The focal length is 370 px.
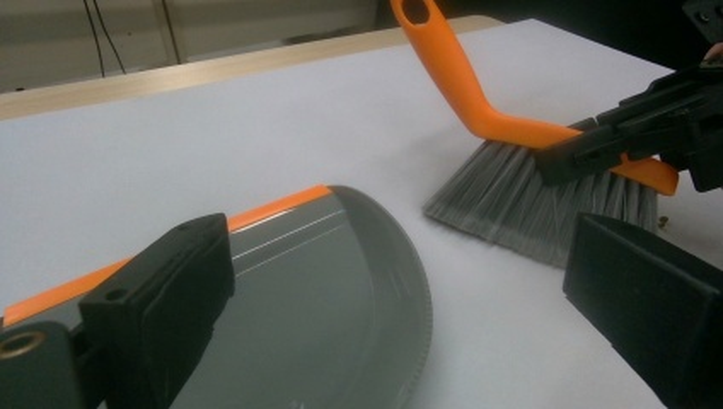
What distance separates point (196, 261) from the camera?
75mm

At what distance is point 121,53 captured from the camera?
1.165m

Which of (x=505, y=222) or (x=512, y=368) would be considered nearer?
(x=512, y=368)

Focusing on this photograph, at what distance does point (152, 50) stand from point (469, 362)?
4.678 feet

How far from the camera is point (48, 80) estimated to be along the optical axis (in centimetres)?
106.4

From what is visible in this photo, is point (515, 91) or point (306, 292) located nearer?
point (306, 292)

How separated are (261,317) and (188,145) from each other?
0.163 m

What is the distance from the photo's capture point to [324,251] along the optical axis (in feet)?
0.702

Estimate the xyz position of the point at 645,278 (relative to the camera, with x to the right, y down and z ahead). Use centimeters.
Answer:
(5.2, 1.3, 6.7)

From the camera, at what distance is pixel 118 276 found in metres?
0.065

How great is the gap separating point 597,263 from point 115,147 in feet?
1.002

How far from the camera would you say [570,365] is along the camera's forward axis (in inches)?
7.05

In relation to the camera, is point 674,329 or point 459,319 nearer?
point 674,329

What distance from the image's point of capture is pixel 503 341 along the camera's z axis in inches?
7.30

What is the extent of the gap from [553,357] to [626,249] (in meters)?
0.136

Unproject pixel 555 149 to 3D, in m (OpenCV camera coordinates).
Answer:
(0.109, -0.032, 0.209)

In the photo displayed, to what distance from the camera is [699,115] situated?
0.556 feet
